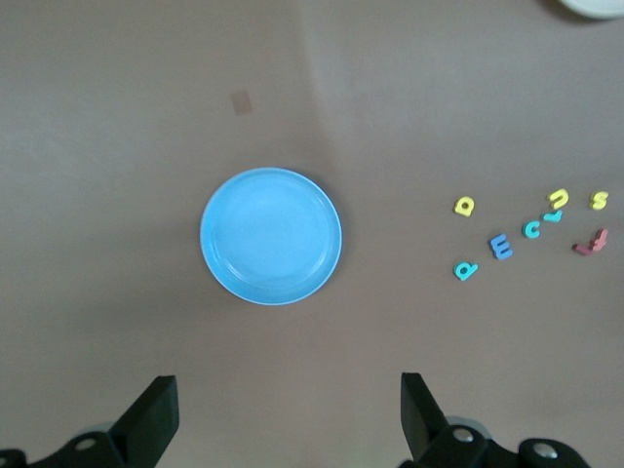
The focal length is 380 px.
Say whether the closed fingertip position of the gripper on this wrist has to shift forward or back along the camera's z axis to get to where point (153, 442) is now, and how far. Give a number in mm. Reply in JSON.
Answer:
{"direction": "back", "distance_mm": 35}

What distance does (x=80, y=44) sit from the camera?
48.8cm

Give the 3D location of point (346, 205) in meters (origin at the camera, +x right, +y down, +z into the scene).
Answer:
(0.046, -0.048, 0.547)

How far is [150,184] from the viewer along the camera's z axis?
0.533 meters

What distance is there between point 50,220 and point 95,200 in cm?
7.4

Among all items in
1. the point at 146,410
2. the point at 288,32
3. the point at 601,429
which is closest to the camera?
the point at 146,410

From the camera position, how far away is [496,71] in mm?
510

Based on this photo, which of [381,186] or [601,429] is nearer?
[381,186]

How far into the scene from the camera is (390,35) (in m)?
0.496

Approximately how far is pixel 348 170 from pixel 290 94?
0.130 m

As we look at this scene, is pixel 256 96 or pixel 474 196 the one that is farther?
pixel 474 196

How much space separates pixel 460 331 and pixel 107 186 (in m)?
0.573

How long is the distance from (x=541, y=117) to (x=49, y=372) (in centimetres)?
83.8

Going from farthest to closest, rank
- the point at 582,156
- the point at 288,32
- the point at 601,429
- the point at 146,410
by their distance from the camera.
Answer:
the point at 601,429
the point at 582,156
the point at 288,32
the point at 146,410

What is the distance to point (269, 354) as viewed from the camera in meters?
0.599

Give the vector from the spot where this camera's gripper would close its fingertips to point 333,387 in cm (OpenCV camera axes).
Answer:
(4.1, 18.2, 45.1)

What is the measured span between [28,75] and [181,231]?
28.1 cm

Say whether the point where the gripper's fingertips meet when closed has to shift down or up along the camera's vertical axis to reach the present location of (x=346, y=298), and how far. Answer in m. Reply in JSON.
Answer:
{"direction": "down", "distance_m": 0.031}

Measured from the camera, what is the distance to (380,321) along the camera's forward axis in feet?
1.937

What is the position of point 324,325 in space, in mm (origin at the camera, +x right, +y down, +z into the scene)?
(14, 135, 589)

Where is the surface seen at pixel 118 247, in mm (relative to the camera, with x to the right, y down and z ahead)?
(-289, 13, 552)

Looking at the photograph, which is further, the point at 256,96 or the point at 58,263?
the point at 58,263

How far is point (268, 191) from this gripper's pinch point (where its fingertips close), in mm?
396

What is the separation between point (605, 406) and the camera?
0.639 metres

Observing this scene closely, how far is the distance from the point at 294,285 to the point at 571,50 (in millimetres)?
500

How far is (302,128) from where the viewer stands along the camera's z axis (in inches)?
20.48

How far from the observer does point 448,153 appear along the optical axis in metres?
0.534
